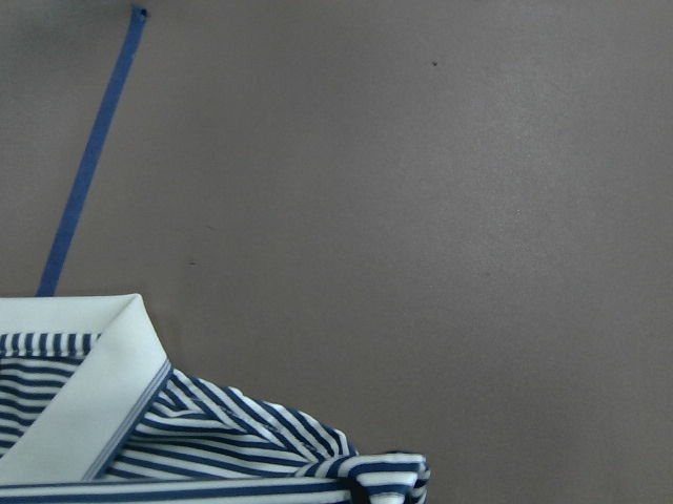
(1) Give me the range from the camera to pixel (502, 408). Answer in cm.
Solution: It's 22.4 cm away.
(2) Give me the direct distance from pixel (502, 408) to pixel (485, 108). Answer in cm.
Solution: 16.0 cm or so.
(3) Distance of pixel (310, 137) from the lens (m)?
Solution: Its depth is about 0.272 m.
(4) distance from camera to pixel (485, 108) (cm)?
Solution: Estimated at 27.1 cm.
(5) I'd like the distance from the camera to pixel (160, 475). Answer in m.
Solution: It's about 0.221 m away.
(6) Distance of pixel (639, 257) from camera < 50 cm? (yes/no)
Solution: yes
